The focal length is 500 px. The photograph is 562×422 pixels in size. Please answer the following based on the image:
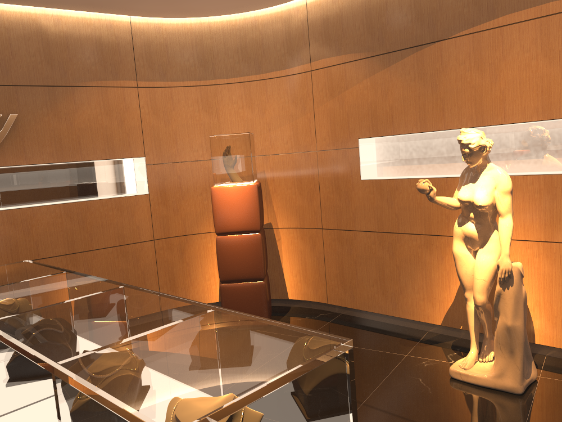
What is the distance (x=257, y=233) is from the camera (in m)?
4.95

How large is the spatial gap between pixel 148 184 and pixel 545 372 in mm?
4124

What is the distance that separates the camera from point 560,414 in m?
3.14

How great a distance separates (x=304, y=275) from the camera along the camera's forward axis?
5611mm

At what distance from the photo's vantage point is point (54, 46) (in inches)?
191

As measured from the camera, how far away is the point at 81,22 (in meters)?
4.99

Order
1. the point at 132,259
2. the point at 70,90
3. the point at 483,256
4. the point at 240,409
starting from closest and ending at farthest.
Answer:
1. the point at 240,409
2. the point at 483,256
3. the point at 70,90
4. the point at 132,259

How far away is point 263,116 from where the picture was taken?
5.57 meters

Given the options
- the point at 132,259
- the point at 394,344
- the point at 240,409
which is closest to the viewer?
the point at 240,409

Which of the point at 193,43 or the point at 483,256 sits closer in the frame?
the point at 483,256

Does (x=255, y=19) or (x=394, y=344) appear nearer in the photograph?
(x=394, y=344)

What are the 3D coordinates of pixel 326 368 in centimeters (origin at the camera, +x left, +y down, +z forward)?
(-12, 41, 131)

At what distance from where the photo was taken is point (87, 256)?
202 inches

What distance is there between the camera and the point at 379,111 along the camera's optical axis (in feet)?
15.4

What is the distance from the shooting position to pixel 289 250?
223 inches

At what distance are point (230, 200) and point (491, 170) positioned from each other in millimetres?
2444

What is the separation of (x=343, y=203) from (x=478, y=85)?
5.71ft

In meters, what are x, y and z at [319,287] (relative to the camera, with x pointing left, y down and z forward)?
(-0.43, 0.85, 5.51)

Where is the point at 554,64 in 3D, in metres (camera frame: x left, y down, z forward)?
(-1.99, -1.06, 3.63)

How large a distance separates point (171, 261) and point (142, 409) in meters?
4.67

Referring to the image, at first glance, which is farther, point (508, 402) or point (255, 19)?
point (255, 19)

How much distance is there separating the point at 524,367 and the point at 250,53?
4041 millimetres

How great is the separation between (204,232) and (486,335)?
127 inches
